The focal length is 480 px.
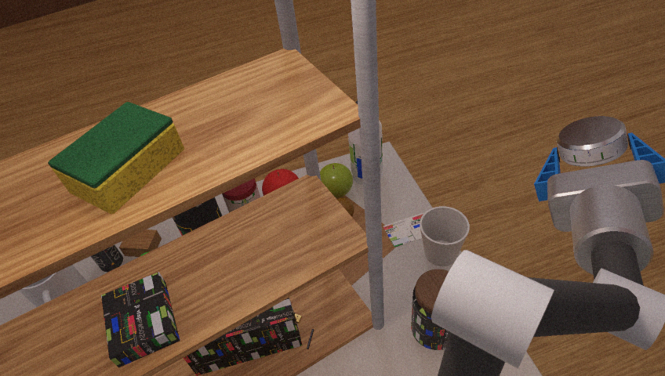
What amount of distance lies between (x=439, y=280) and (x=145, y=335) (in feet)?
1.299

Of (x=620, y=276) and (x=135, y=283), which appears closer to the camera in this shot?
(x=620, y=276)

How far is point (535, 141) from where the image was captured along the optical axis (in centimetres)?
213.1

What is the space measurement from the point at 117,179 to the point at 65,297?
303 millimetres

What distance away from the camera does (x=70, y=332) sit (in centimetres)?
57.8

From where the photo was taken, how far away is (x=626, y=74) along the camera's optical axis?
2.393 meters

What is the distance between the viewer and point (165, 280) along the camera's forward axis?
2.022 ft

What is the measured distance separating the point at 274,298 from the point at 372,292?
17.5cm

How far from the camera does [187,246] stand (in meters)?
0.651

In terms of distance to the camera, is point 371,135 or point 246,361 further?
point 246,361

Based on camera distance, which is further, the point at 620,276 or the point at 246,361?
the point at 246,361

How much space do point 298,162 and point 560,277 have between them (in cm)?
114.9

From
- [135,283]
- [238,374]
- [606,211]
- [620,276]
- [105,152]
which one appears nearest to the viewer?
[105,152]

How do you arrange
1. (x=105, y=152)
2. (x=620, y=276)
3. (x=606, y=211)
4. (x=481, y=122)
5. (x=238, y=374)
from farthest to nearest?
(x=481, y=122)
(x=238, y=374)
(x=606, y=211)
(x=620, y=276)
(x=105, y=152)

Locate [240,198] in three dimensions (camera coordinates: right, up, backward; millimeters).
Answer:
(-169, -19, -889)

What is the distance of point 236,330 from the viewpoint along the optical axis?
69.4 centimetres

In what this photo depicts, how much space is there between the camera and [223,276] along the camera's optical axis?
0.612 m

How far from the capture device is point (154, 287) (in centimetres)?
57.9

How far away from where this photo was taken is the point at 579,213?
52.5 cm

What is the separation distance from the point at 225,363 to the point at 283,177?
0.356m

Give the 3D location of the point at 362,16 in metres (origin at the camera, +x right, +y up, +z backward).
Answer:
(0.024, 0.137, -0.386)

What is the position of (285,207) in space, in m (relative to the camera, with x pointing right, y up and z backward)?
(-0.067, -0.027, -0.682)

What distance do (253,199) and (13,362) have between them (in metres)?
0.452
